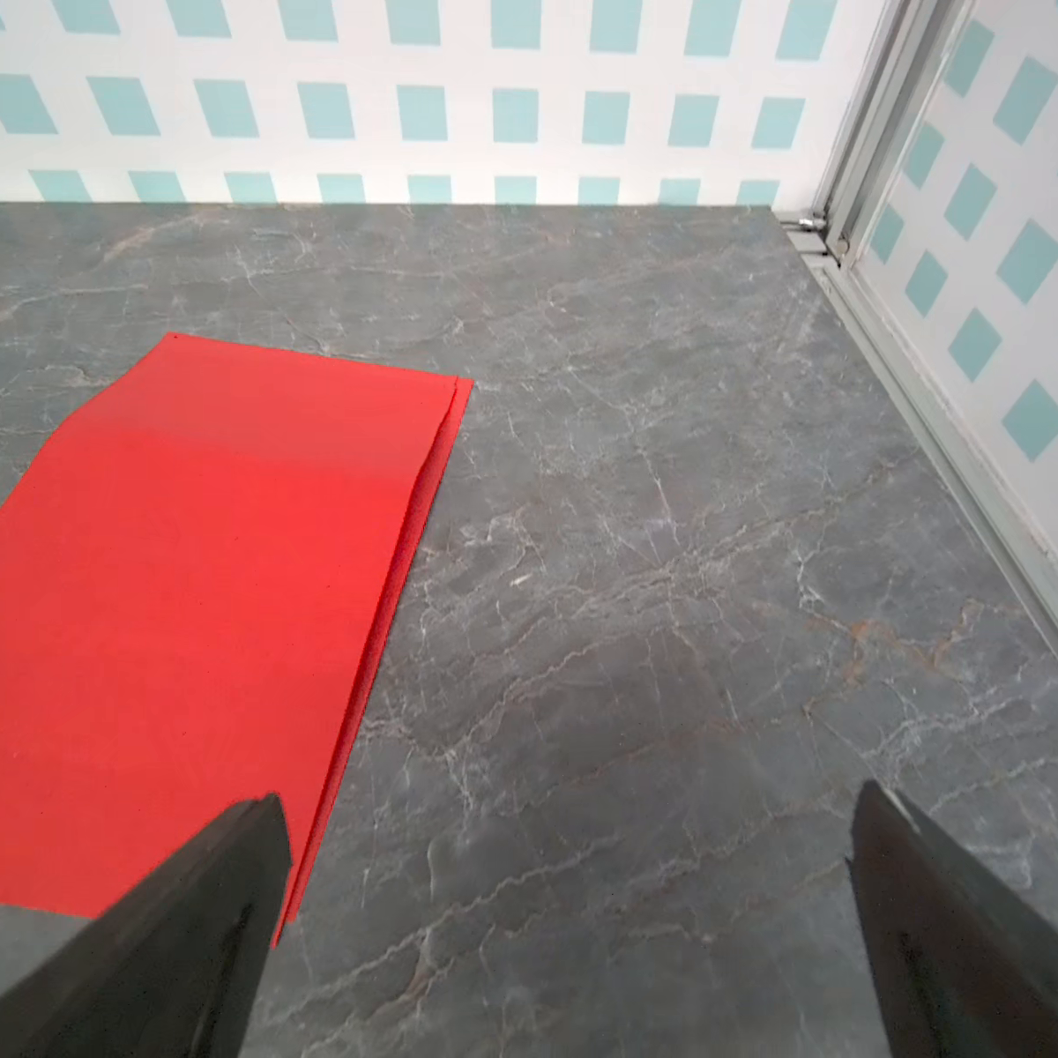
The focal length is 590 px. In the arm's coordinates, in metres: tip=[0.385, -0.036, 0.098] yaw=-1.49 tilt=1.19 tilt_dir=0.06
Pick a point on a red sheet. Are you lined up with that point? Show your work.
Red sheet: pixel (125, 674)
Spot straight below the gripper: (542, 943)
Gap right in the picture ≈ -0.141 m
Gap up in the picture ≈ 0.066 m
Picture right, in the arm's axes = (cos(yaw), sin(yaw)) = (cos(-1.49), sin(-1.49)) = (0.081, -0.997)
Picture up, in the arm's axes = (-sin(yaw), cos(yaw)) = (0.997, 0.081)
Move = gap right × picture right + gap up × picture up = -0.141 × (0.081, -0.997) + 0.066 × (0.997, 0.081) = (0.054, 0.146) m
Goal = tip + move = (0.385, -0.036) + (0.054, 0.146) = (0.439, 0.110) m
Length of the move = √(0.054² + 0.146²) = 0.156 m
Lined up (within 0.02 m)? 0.156 ≥ 0.02, so no
